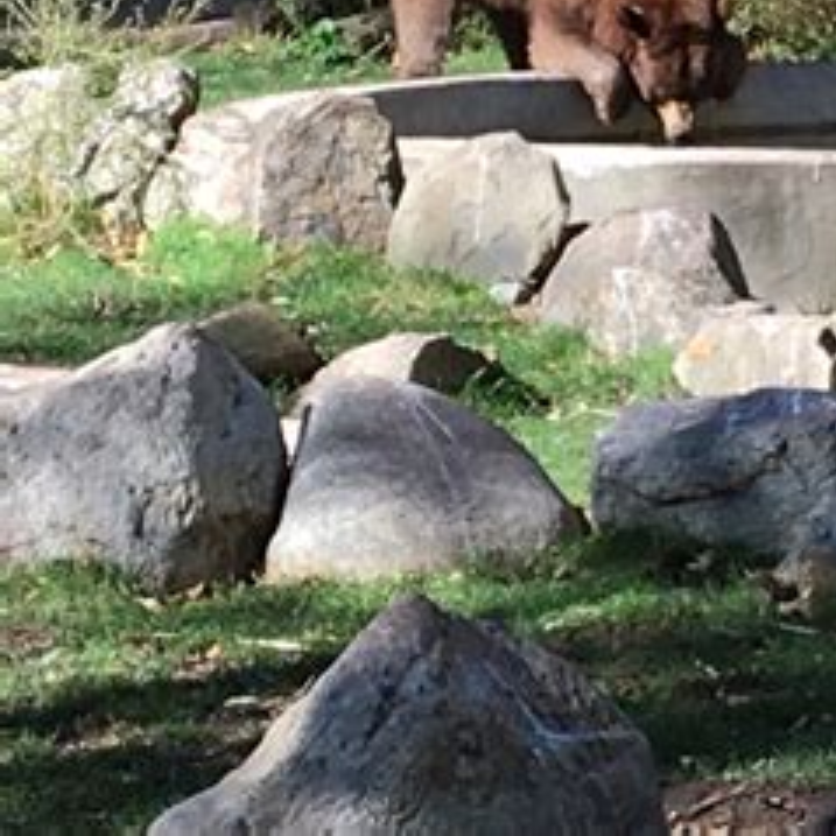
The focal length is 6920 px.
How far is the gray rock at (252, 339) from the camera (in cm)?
1801.6
